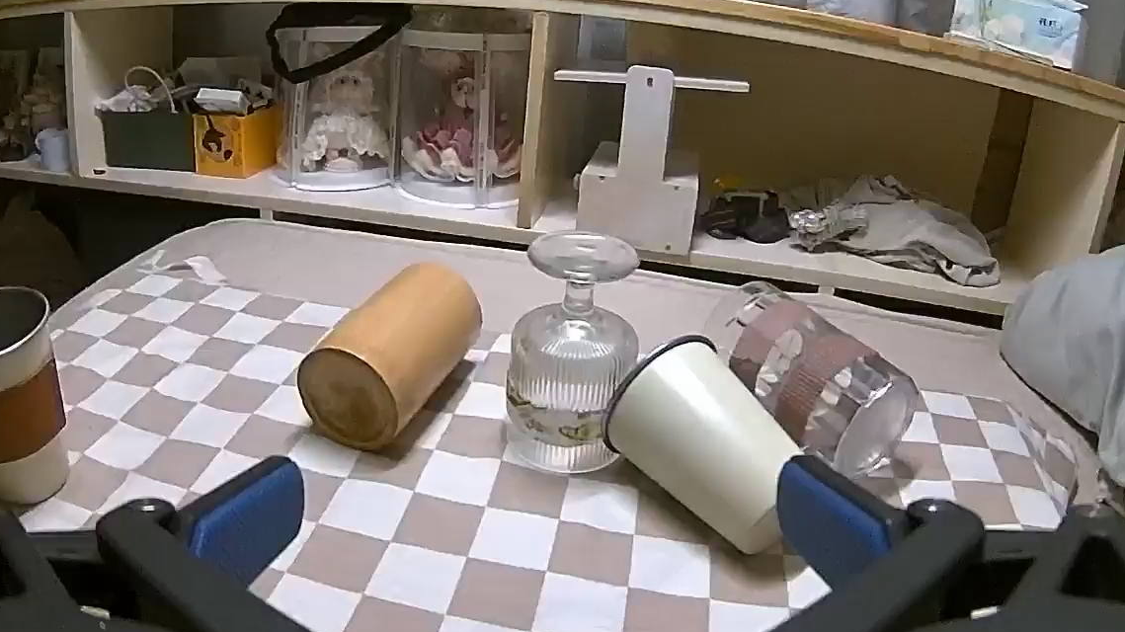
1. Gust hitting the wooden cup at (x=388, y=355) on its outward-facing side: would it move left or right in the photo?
Right
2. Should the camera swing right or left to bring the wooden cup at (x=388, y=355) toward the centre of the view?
Left
